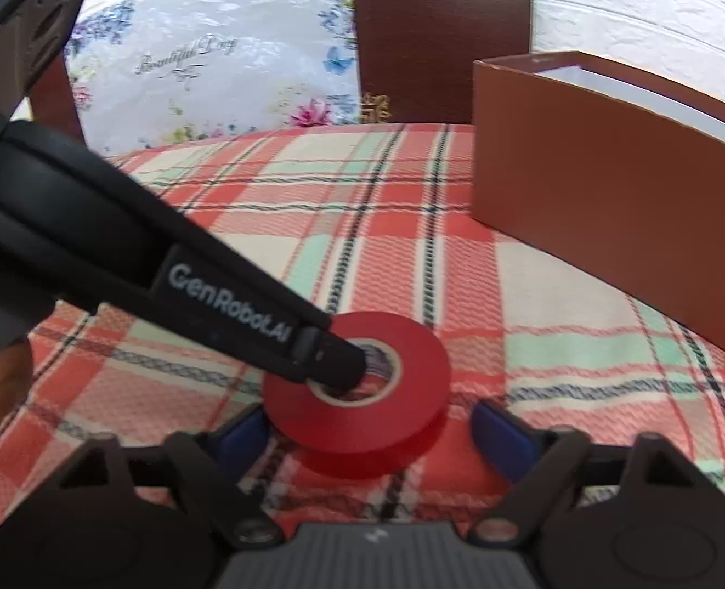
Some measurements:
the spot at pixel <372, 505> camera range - 12.0 centimeters.
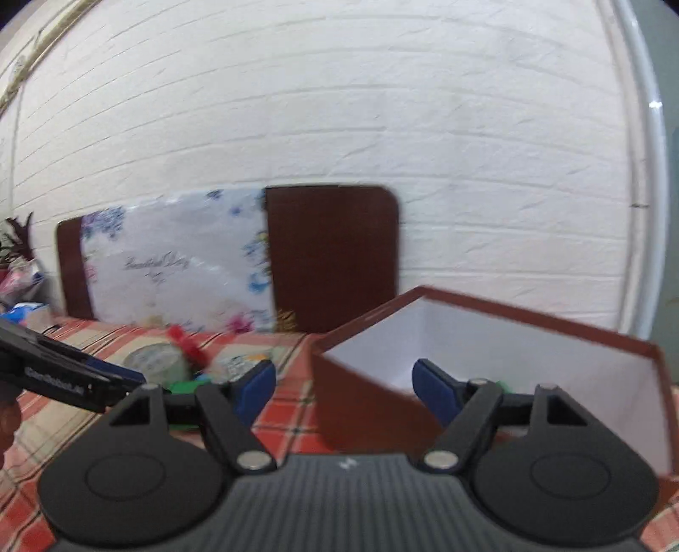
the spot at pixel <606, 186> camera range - 40.7 centimeters.
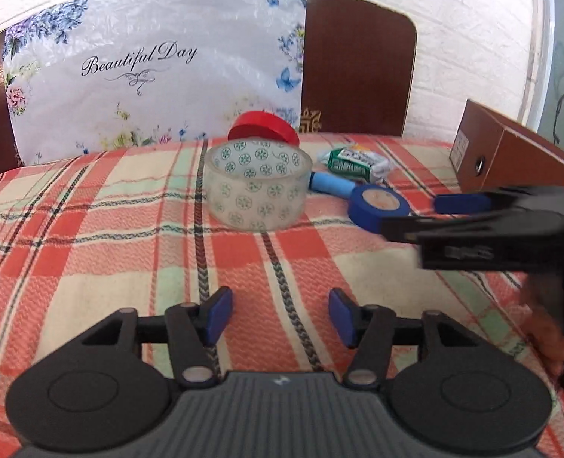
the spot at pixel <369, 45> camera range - 35.3 centimeters.
